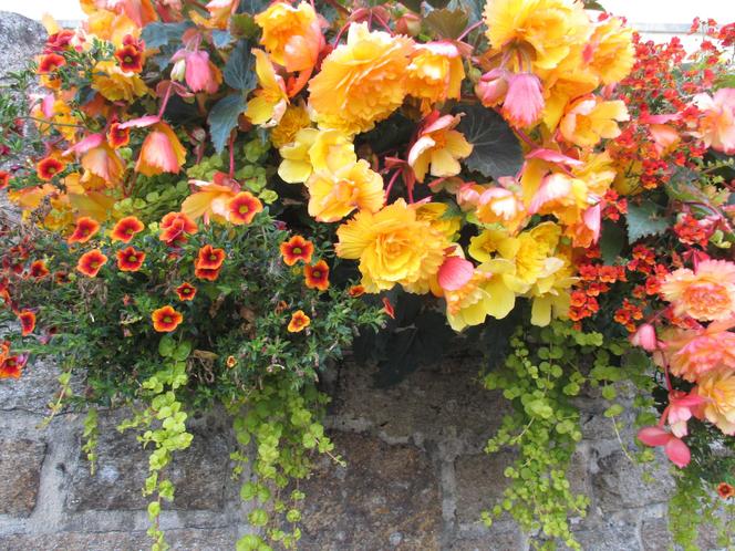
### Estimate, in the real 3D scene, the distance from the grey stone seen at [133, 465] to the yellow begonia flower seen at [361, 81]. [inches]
Approx. 21.9 inches

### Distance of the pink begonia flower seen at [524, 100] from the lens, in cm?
Approx. 81.5 centimeters

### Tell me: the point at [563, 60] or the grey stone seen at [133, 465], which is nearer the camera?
The point at [563, 60]

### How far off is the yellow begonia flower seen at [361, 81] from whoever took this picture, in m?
Approx. 0.815 meters

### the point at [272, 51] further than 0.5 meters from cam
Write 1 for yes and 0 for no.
1

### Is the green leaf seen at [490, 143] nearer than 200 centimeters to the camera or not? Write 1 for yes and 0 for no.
1

